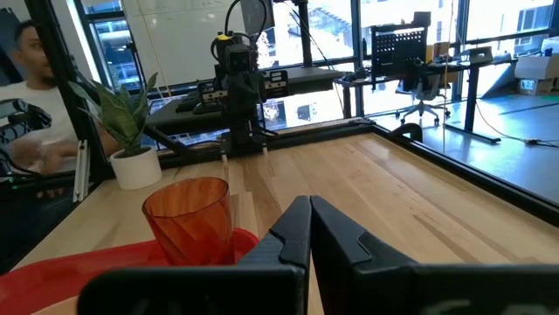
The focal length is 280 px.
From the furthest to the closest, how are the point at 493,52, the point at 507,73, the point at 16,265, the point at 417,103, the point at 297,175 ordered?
the point at 507,73 > the point at 417,103 > the point at 493,52 > the point at 297,175 > the point at 16,265

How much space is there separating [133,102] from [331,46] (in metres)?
3.294

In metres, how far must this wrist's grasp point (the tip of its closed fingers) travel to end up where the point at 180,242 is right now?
0.209

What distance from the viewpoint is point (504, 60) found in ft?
8.779

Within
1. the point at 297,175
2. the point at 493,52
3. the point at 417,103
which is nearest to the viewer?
the point at 297,175

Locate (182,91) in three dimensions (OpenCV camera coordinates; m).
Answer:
(-1.074, -0.709, 2.989)

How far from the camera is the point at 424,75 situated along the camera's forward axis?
256.4cm

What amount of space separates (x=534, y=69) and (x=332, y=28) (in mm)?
2835

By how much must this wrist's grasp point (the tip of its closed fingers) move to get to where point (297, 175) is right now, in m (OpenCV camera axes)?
(0.015, 0.016, 0.491)

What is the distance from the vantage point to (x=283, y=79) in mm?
605

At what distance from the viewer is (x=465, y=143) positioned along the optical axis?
9.699 feet

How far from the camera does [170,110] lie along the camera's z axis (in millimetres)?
1140

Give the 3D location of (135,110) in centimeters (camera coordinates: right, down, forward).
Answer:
(-32.6, -10.5, 61.8)

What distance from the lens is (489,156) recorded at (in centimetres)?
262.4

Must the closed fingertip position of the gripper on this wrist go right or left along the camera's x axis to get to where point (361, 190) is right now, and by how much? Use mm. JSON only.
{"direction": "right", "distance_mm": 125}

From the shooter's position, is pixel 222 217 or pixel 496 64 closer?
pixel 222 217

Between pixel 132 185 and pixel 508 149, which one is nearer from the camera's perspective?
pixel 132 185

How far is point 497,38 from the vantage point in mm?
3795

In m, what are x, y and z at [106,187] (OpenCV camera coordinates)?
(-0.423, 0.068, 0.667)

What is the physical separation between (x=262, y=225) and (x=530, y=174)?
2.661m

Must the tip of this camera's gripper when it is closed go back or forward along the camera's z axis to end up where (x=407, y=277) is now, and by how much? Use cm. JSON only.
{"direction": "back", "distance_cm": 7.0}

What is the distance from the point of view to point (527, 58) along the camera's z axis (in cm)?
386.1

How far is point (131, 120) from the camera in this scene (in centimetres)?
61.5

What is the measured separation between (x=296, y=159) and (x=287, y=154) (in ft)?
0.157

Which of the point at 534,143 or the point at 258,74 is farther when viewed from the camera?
the point at 534,143

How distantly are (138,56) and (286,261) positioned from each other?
3.314m

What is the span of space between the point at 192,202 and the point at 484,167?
277.5cm
